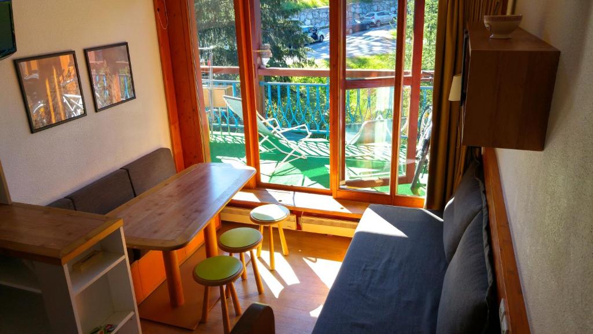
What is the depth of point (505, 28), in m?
1.783
